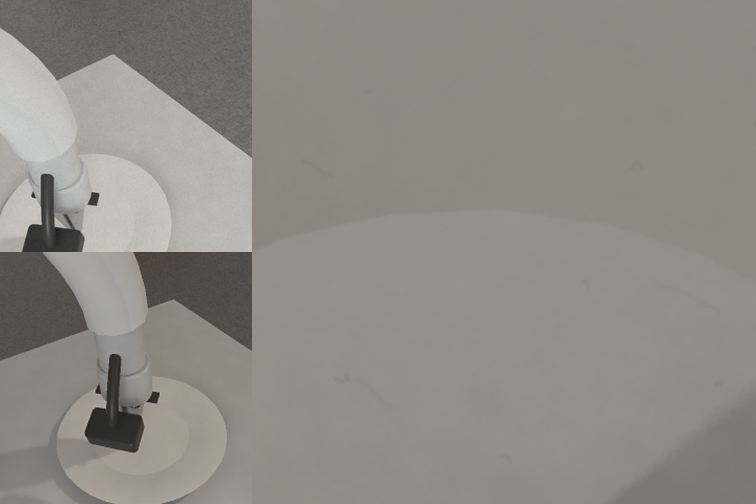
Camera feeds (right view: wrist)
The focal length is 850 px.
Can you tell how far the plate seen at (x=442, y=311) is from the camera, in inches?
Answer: 4.2 in
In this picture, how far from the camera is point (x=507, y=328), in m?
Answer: 0.108 m
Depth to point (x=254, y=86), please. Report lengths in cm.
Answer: 9.4 cm
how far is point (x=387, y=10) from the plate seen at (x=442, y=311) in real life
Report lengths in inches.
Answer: 1.4 in
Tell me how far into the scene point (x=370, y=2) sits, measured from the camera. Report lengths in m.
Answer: 0.092 m
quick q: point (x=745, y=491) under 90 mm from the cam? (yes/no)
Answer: No
